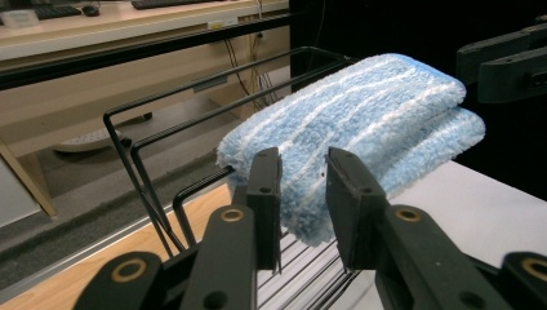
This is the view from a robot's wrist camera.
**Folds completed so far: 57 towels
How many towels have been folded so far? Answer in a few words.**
57 towels

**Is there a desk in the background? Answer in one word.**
Yes

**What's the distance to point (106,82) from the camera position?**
around 118 cm

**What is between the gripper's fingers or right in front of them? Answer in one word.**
Towel

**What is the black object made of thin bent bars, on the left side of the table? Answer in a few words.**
A black wire rack

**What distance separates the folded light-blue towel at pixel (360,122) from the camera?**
around 13 cm

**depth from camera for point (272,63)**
around 168 cm

